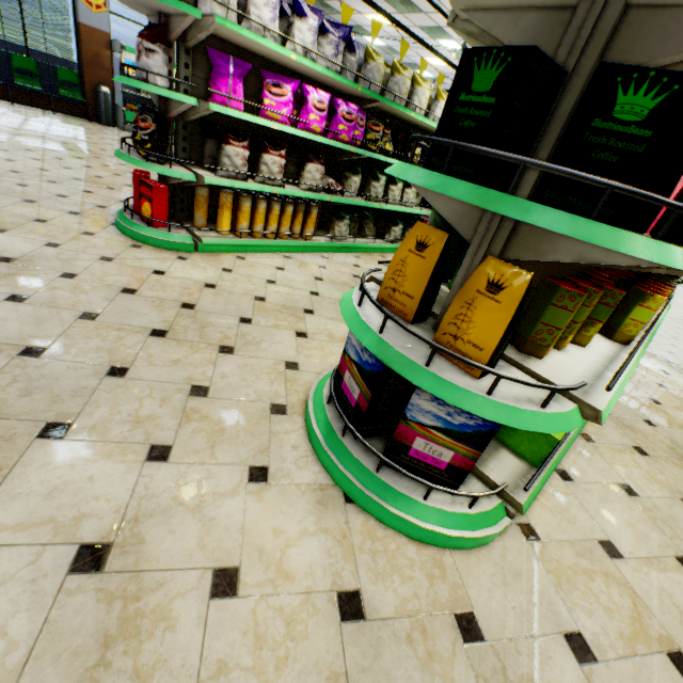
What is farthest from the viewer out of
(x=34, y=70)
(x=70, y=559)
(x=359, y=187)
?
(x=34, y=70)

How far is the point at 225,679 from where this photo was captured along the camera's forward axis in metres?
0.96

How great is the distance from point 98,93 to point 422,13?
9360 millimetres

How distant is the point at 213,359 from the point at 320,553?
131cm

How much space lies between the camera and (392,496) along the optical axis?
4.83 ft

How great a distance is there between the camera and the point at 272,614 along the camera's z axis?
43.8 inches

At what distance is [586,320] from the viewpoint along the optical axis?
181 cm

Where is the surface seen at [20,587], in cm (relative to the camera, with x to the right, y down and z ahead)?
(-95, 73, 101)

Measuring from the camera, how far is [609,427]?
2723mm

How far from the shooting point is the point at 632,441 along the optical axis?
8.63ft

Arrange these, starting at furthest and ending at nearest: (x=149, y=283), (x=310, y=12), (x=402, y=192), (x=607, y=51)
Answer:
(x=402, y=192), (x=310, y=12), (x=149, y=283), (x=607, y=51)

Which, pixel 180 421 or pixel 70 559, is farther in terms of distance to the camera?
pixel 180 421

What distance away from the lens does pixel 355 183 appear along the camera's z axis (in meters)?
4.66

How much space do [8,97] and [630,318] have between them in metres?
13.9

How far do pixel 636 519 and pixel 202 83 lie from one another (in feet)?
15.9

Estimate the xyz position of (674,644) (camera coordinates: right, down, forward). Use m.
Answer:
(1.34, 1.22, 1.38)

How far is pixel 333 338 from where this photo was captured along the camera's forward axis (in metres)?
2.77

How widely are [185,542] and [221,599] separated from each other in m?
0.24

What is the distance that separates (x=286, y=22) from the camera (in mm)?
3320

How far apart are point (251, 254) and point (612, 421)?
151 inches

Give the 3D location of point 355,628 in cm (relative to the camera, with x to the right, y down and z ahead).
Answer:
(5, 96, 114)

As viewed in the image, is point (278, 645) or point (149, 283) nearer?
point (278, 645)
